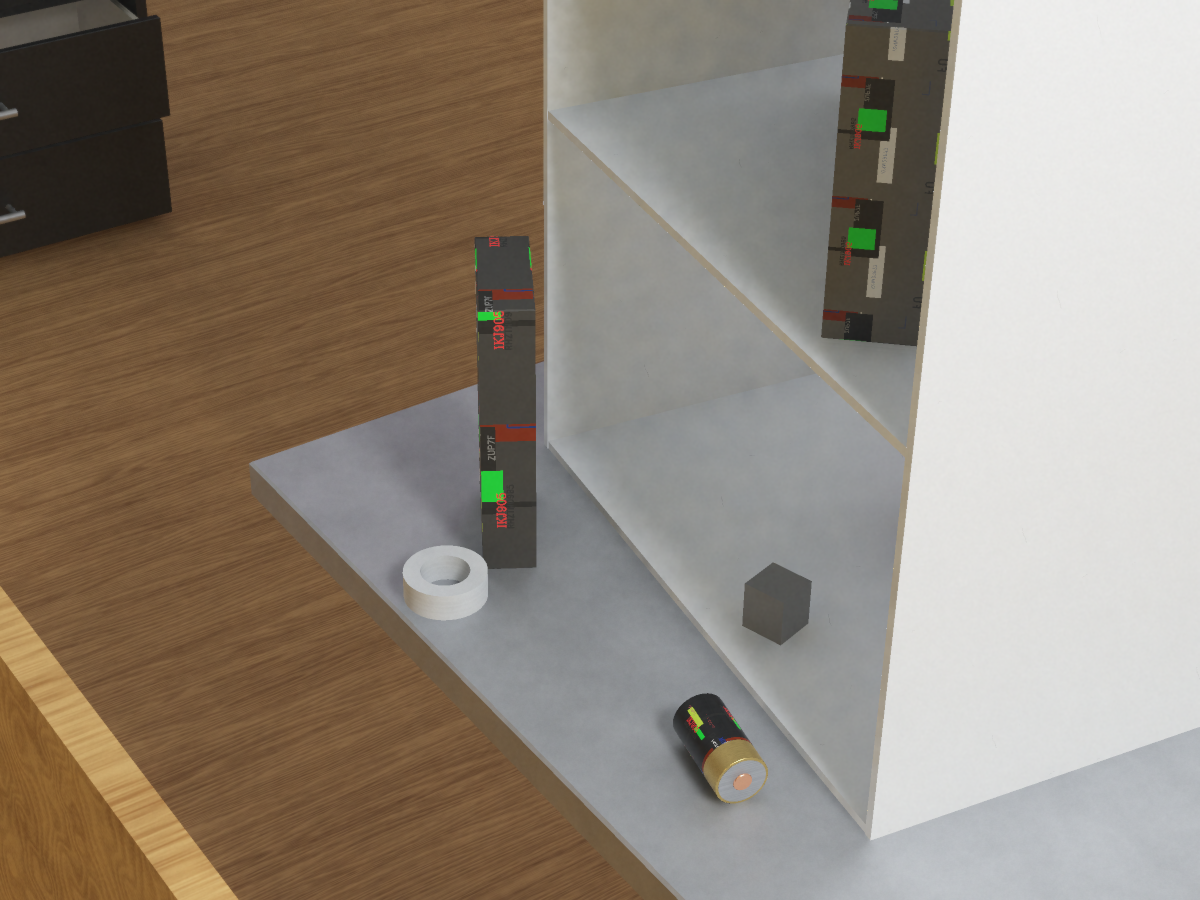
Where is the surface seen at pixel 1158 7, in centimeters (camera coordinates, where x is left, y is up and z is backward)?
(-25.6, 20.3, -101.4)

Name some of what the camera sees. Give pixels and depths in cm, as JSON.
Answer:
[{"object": "battery", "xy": [720, 748], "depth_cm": 125.4}, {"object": "block", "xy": [776, 603], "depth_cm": 135.8}]

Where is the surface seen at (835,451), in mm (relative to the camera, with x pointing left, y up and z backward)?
(-165, -1, -1553)

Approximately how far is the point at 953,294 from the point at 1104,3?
150 mm

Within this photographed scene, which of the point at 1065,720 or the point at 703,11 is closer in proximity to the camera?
the point at 1065,720

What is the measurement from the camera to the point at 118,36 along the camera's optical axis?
2.890 meters

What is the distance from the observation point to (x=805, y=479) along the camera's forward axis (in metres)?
1.524

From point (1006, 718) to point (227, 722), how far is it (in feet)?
3.818

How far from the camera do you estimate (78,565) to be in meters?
2.439

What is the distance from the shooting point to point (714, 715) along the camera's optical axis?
50.20 inches

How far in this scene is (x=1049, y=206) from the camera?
1.048 m

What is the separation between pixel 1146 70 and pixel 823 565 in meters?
0.494

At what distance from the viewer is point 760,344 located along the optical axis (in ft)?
5.252

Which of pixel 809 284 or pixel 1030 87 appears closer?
pixel 1030 87

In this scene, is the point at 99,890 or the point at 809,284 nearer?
the point at 99,890

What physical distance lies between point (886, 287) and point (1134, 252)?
0.135 meters

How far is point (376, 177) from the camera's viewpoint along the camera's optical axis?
3.231 m

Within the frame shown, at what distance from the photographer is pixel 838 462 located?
154.2cm
